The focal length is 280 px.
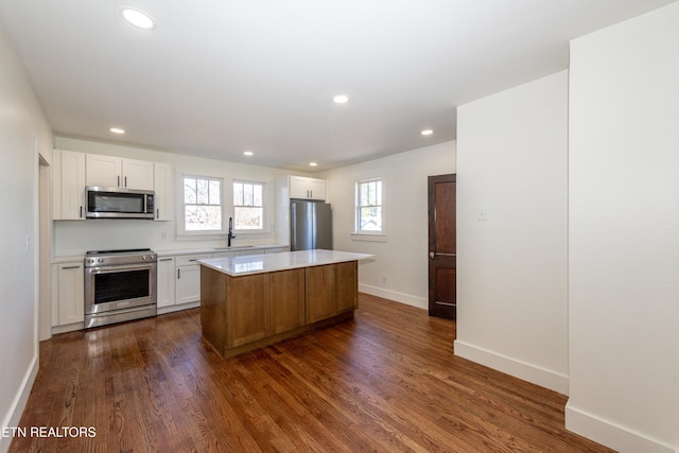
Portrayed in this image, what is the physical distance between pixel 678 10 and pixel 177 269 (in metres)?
5.36

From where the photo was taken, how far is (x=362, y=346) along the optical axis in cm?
306

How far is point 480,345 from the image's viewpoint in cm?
272

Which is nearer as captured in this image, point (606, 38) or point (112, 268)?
point (606, 38)

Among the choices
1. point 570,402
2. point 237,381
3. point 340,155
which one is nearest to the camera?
point 570,402

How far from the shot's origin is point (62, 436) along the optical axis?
1765mm

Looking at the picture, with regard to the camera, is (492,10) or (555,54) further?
(555,54)

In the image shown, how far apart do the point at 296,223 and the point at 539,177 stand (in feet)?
13.0

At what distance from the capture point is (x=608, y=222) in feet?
5.60

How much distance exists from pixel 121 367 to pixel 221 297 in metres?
1.03

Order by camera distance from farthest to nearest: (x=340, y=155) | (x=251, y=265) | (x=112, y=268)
(x=340, y=155) > (x=112, y=268) > (x=251, y=265)

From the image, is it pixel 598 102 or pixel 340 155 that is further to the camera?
pixel 340 155

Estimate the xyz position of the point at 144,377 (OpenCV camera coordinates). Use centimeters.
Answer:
(-168, 130, 244)

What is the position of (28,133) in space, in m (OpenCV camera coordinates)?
(-2.49, -0.75, 2.26)

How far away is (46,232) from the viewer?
3.17 m

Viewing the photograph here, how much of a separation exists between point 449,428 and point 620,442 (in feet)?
3.14

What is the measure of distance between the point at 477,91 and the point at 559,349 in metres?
2.26

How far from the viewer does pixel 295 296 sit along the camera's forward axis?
10.7 feet

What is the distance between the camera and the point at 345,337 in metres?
3.29

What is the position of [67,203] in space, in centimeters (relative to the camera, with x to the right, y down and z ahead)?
(-342, -29, 355)

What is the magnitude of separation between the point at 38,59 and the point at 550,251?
4.09 meters

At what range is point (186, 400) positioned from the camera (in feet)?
6.97

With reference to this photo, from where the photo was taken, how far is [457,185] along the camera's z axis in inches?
111
